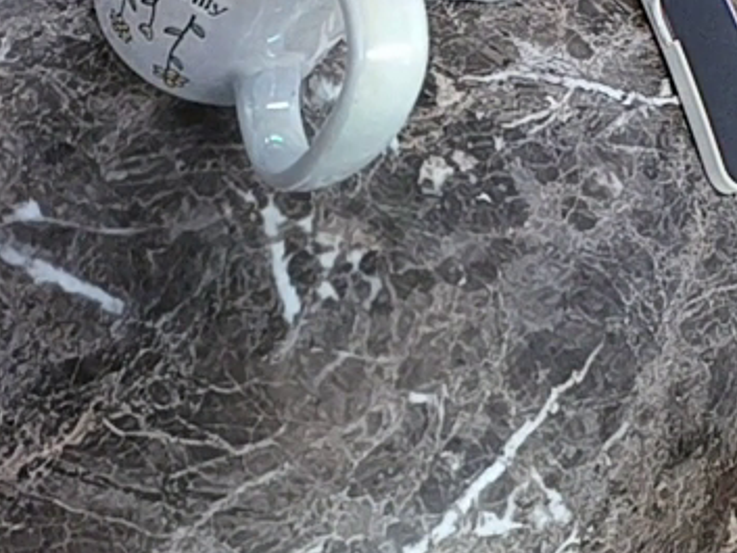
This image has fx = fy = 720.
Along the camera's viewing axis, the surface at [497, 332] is 262 mm out.
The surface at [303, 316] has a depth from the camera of 231 mm.
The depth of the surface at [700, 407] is 302 mm.
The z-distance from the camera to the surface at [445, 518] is 239 mm.
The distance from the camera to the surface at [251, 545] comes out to 209 mm.
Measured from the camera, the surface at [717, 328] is 317 mm away.
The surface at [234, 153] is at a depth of 232 mm.
